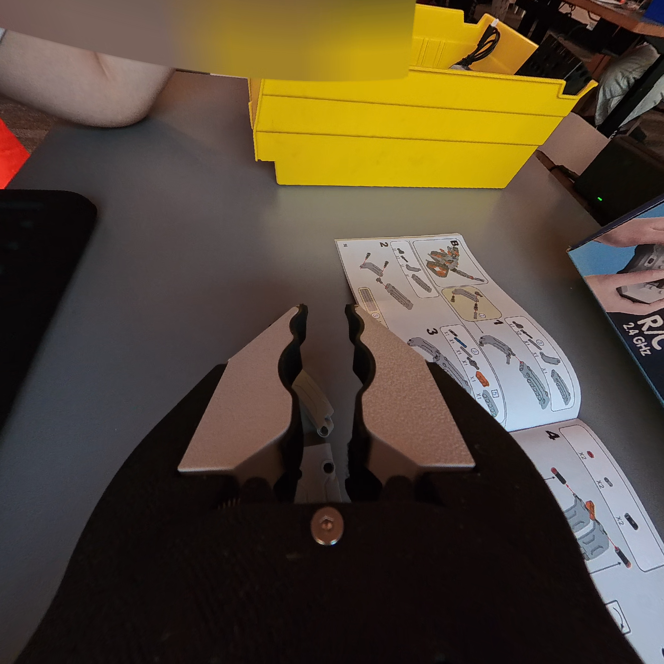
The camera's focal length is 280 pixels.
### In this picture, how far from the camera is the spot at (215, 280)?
Its depth is about 20.8 cm.

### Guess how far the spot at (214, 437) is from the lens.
I'd say 7.0 cm.

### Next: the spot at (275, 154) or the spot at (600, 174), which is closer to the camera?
The spot at (275, 154), it seems.

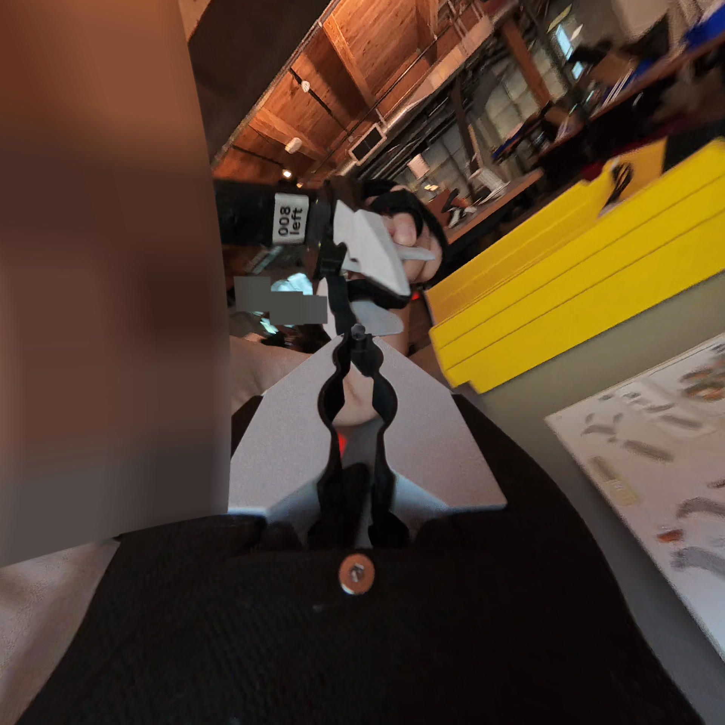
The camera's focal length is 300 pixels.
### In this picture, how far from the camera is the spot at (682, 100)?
Its depth is about 264.3 cm.

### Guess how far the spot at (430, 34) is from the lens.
I'd say 457.4 cm.

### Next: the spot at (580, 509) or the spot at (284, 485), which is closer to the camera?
The spot at (284, 485), it seems.

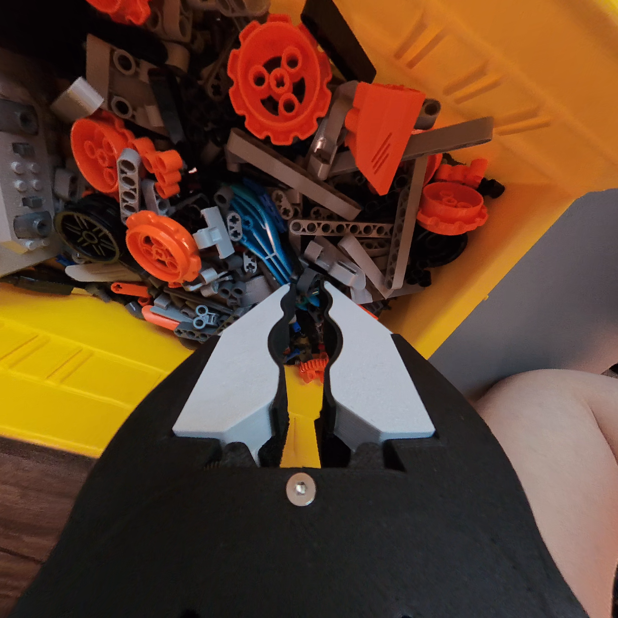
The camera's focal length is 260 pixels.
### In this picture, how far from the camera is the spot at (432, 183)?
Its depth is about 14.6 cm.

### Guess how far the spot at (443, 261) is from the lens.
I'd say 15.8 cm.

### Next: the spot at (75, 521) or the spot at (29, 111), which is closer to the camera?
The spot at (75, 521), it seems.

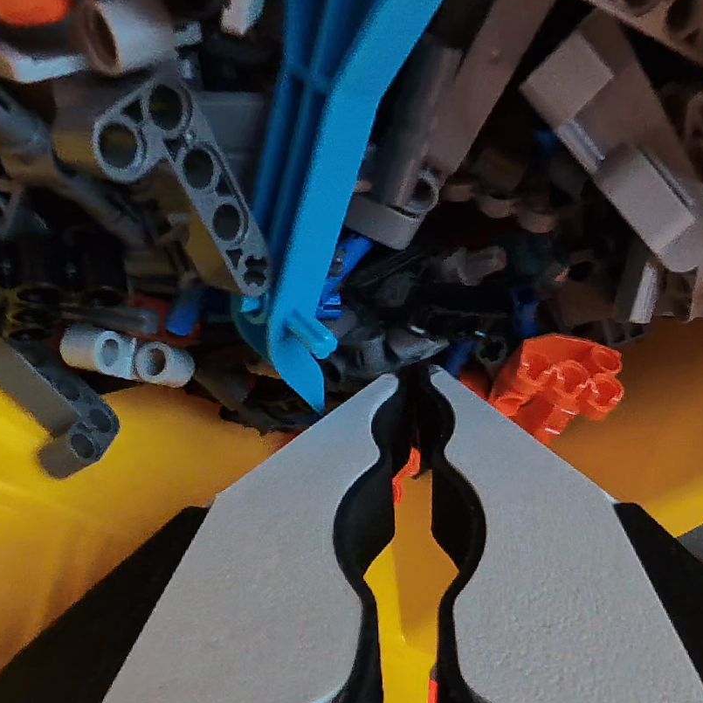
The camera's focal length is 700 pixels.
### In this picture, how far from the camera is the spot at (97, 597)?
Its depth is about 8.3 cm.

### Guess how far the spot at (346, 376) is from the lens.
I'd say 14.5 cm.

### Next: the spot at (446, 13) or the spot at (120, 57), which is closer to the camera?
The spot at (120, 57), it seems.

